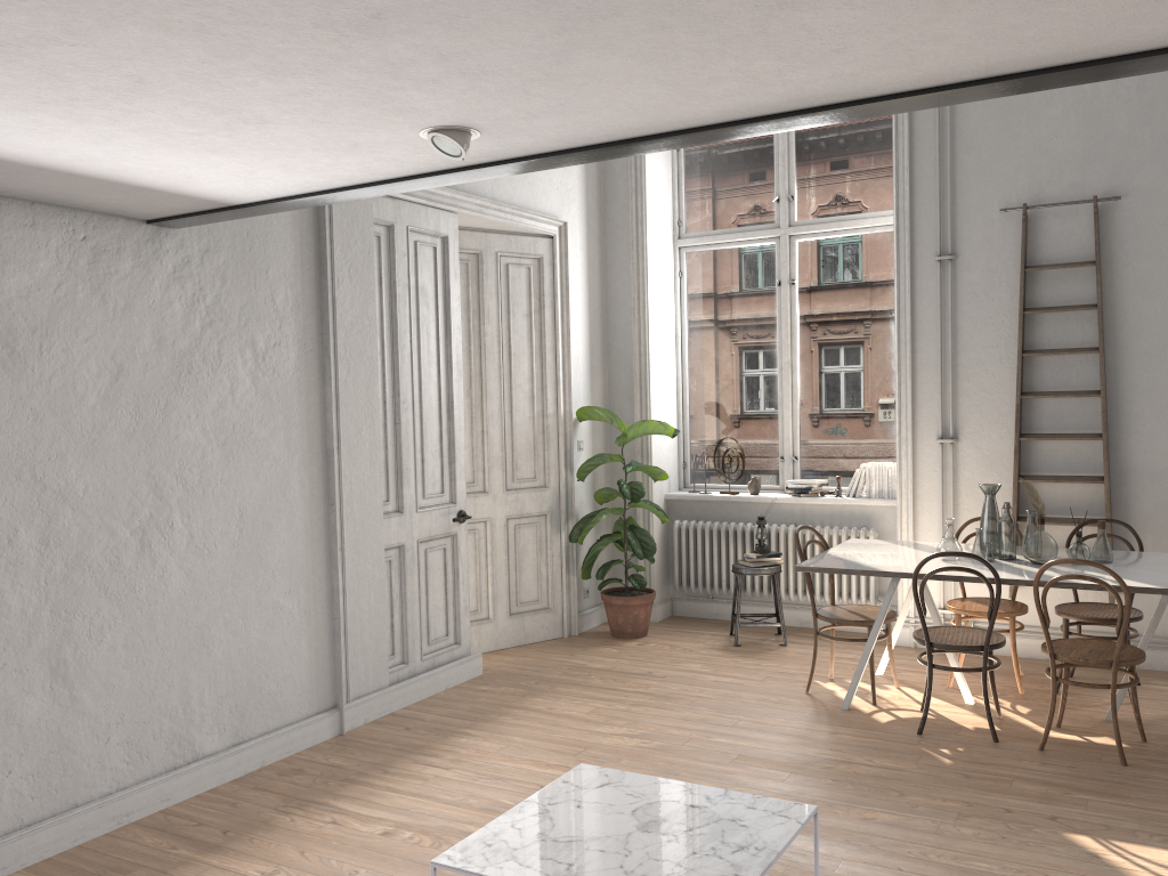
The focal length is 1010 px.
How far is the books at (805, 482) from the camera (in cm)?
730.5
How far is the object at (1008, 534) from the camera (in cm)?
531.3
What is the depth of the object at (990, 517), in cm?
545.7
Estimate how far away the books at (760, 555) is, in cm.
691.9
